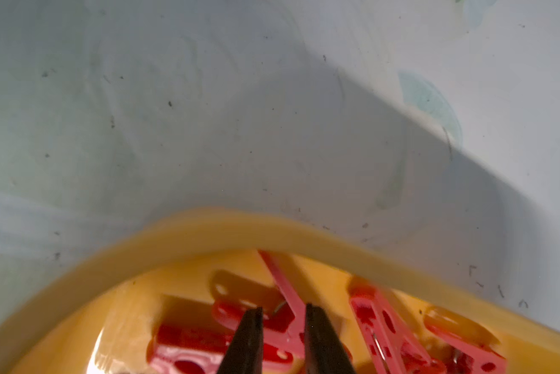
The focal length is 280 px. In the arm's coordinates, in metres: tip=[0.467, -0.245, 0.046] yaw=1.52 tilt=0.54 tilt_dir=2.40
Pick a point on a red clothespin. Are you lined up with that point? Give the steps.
Red clothespin: pixel (282, 324)
Spot straight below the gripper: (263, 275)
Offset right in the image ~ 0.007 m
Offset up in the image ~ -0.021 m
Image right, in the arm's axes = (cos(yaw), sin(yaw)) = (cos(1.52), sin(1.52)) = (0.051, 0.999)
Image up, in the arm's axes = (-sin(yaw), cos(yaw)) = (-0.999, 0.051)
Move = offset right * image right + offset up * image up = 0.007 * (0.051, 0.999) + (-0.021) * (-0.999, 0.051) = (0.021, 0.006) m
Goal = tip + move = (0.467, -0.245) + (0.021, 0.006) = (0.488, -0.239) m
Length of the move = sqrt(0.021**2 + 0.006**2) = 0.022 m
Lined up (within 0.02 m)? 0.022 >= 0.02, so no
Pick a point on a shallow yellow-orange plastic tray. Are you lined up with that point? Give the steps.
Shallow yellow-orange plastic tray: pixel (76, 338)
Spot straight below the gripper: (263, 275)
Offset right in the image ~ -0.067 m
Offset up in the image ~ -0.010 m
Image right, in the arm's axes = (cos(yaw), sin(yaw)) = (cos(1.52), sin(1.52)) = (0.051, 0.999)
Image up, in the arm's axes = (-sin(yaw), cos(yaw)) = (-0.999, 0.051)
Move = offset right * image right + offset up * image up = -0.067 * (0.051, 0.999) + (-0.010) * (-0.999, 0.051) = (0.007, -0.067) m
Goal = tip + move = (0.467, -0.245) + (0.007, -0.067) = (0.474, -0.312) m
Length of the move = sqrt(0.007**2 + (-0.067)**2) = 0.067 m
Lined up (within 0.02 m)? 0.067 >= 0.02, so no
